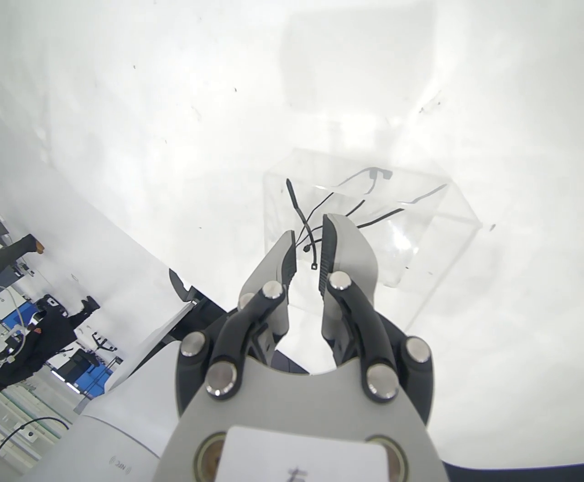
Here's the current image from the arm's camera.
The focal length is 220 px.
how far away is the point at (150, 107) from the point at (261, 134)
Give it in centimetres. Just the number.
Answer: 9
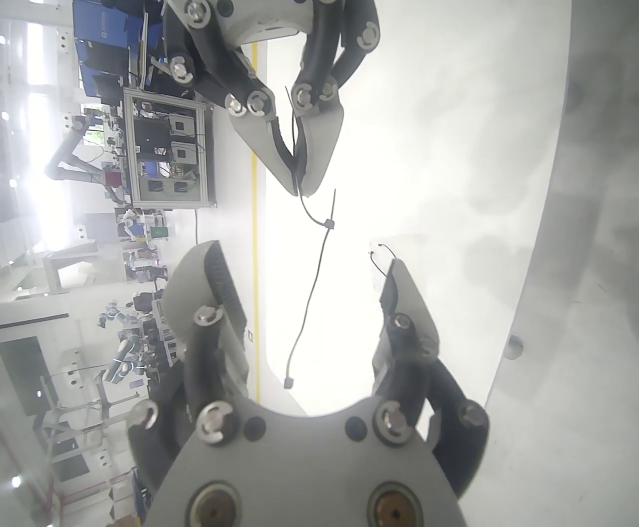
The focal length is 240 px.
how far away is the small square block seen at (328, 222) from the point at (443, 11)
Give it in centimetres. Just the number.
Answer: 34
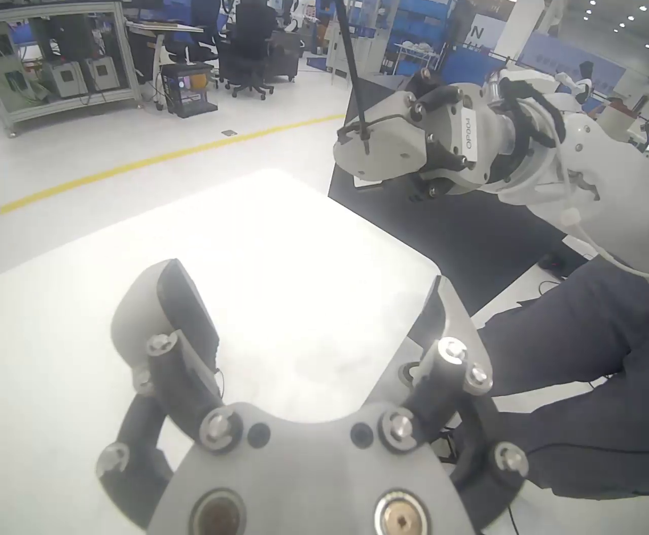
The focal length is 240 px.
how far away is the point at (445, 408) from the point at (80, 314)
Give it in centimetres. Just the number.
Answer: 51
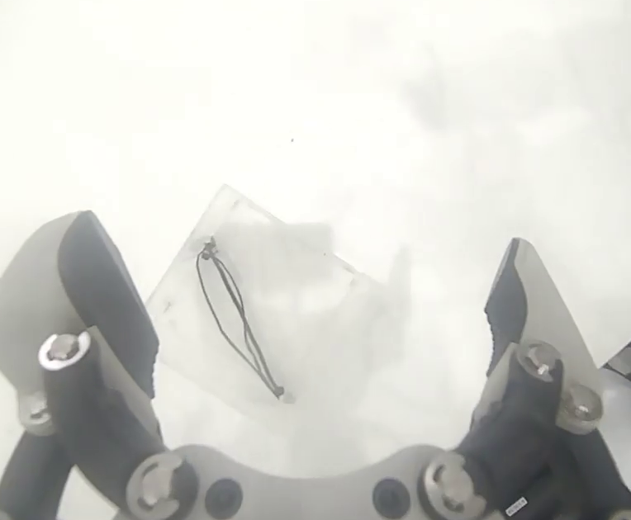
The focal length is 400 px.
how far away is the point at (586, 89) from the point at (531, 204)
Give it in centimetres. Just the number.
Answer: 8
